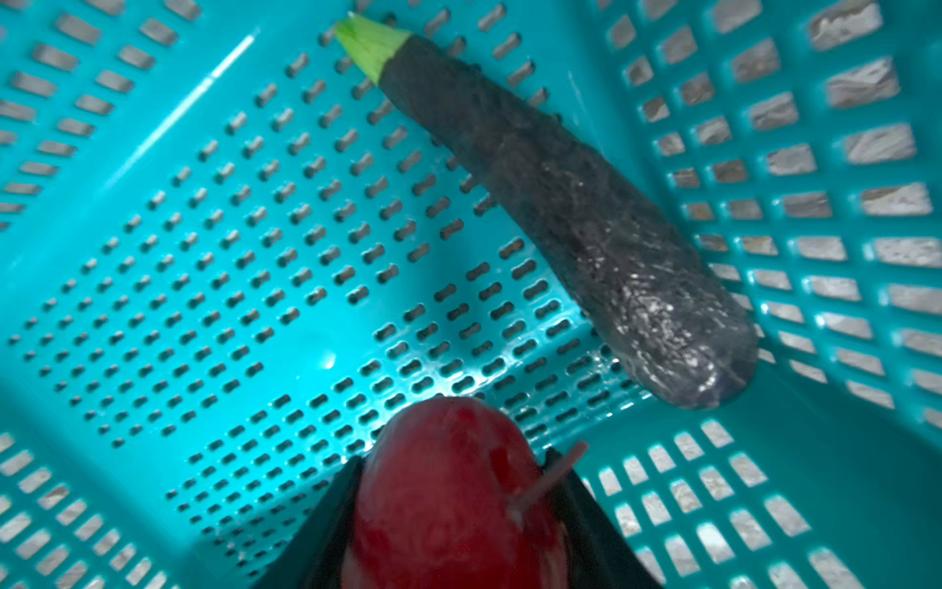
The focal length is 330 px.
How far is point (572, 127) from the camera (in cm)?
11.1
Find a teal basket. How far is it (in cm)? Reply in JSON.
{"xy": [266, 273], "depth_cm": 13.7}
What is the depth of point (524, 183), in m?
0.093
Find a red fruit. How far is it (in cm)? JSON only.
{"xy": [443, 530], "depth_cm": 6.3}
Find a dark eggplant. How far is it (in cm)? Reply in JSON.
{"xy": [668, 320], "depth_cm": 9.3}
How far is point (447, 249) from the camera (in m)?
0.126
